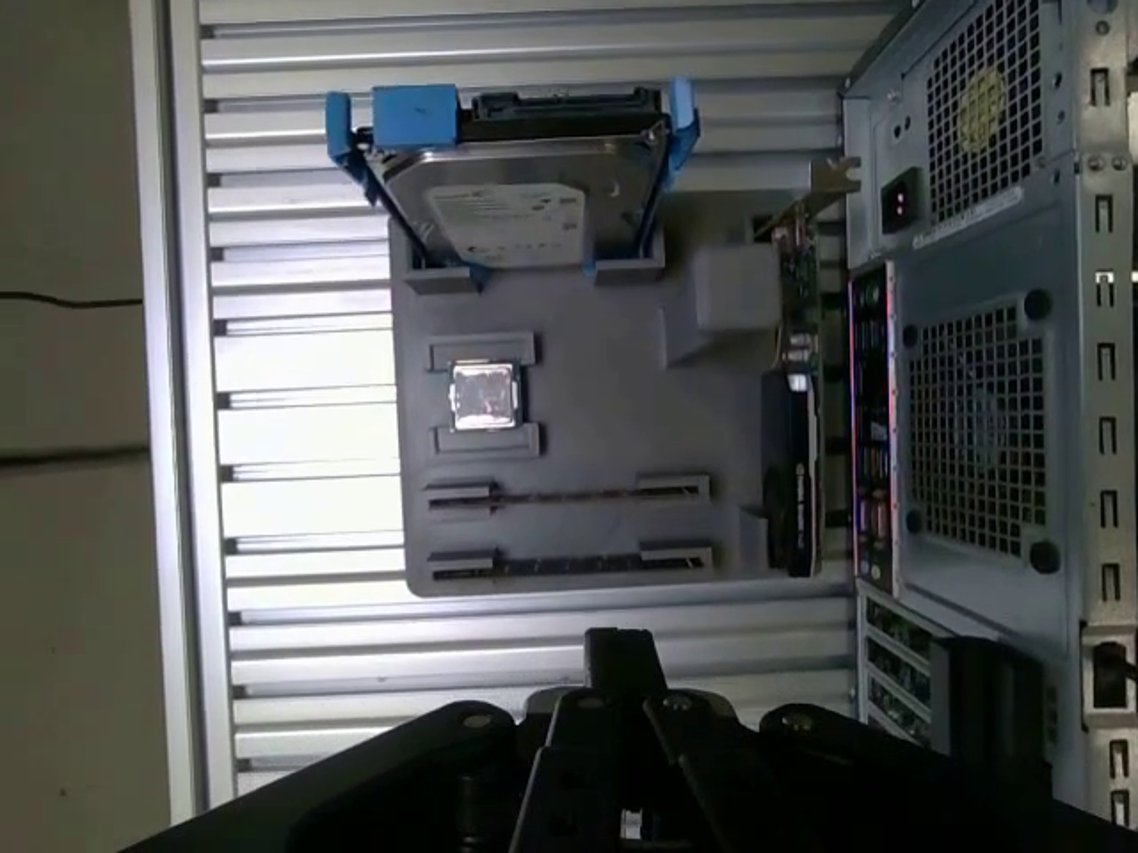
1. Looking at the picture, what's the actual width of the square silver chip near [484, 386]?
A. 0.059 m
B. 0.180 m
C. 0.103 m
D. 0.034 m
D.
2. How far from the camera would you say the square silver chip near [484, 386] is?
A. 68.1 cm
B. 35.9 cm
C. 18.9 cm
B.
